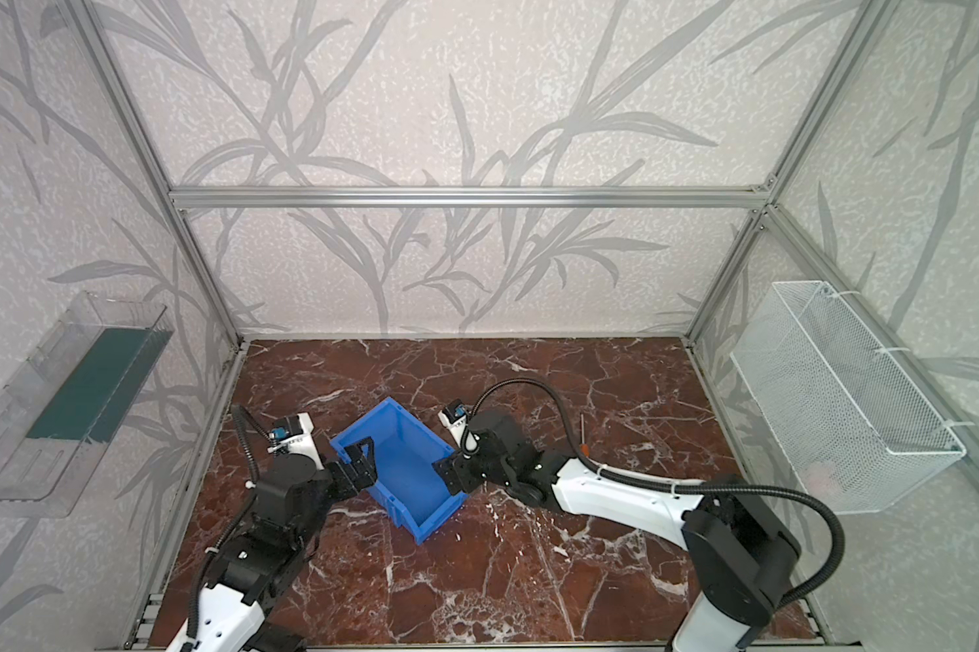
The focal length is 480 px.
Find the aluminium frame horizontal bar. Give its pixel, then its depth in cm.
(724, 197), 95.6 cm
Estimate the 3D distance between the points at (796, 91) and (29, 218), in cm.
122.9
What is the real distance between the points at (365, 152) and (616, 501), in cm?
75.9
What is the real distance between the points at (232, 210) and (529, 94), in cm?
63.0
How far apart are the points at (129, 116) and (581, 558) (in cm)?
110.9
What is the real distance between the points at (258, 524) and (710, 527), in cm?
49.0
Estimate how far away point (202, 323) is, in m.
1.136
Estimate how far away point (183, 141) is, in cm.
89.0
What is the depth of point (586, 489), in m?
0.591
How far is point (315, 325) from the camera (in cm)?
125.2
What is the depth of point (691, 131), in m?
0.889
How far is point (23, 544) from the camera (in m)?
0.659
